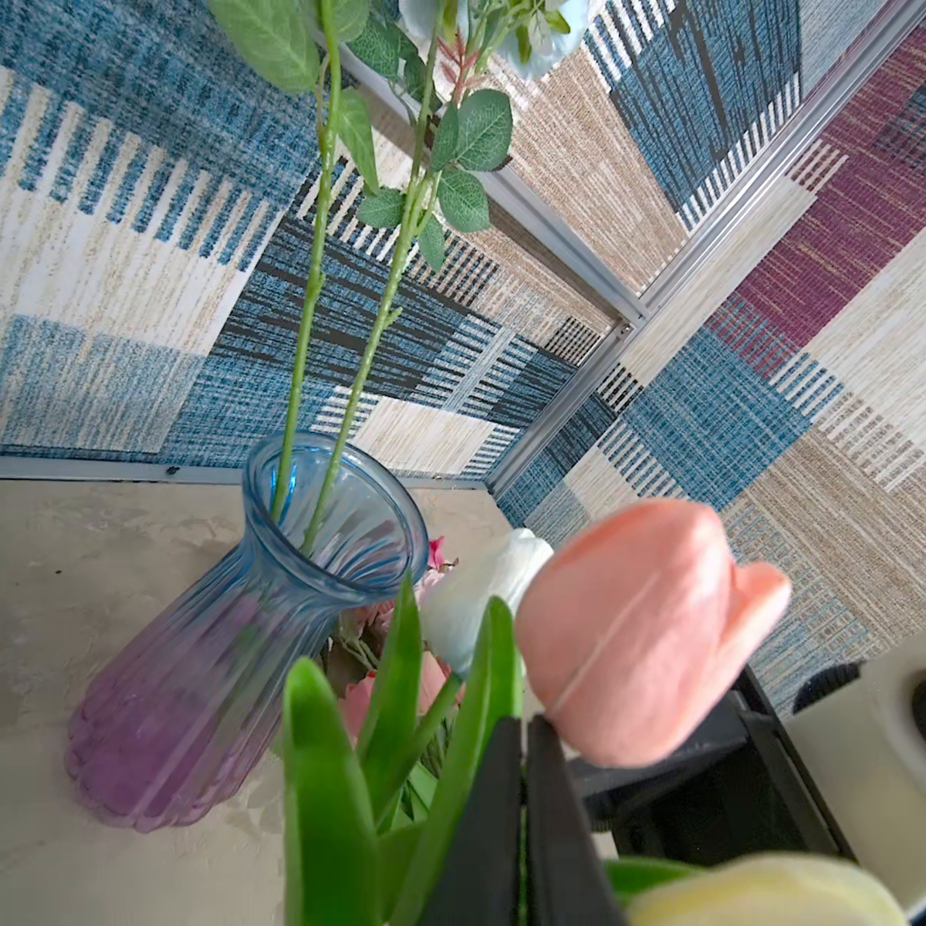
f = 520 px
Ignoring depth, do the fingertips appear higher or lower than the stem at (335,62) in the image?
In the image, the fingertips appear lower than the stem at (335,62).
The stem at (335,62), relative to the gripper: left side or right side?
Left!
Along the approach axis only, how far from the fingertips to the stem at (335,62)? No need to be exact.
Around 0.20 m to go.
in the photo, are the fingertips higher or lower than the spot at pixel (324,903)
The fingertips are higher in the photo.
